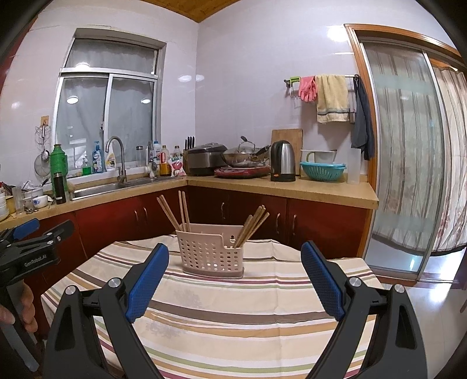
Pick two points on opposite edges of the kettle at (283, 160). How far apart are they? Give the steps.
True size: about 14.0 cm
Edges: (270, 161), (295, 160)
Size in pixels = sqrt((295 - 270)^2 + (161 - 160)^2) = 25 px
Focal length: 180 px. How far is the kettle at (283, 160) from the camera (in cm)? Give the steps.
Distance from the camera = focal length * true size / size in pixels = 180 * 14.0 / 25 = 100.8 cm
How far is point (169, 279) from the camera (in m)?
0.463
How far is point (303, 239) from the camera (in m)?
0.780
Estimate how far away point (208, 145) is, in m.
1.370
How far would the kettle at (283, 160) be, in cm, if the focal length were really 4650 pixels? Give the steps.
Distance from the camera = focal length * true size / size in pixels = 4650 * 14.0 / 25 = 2604.0 cm
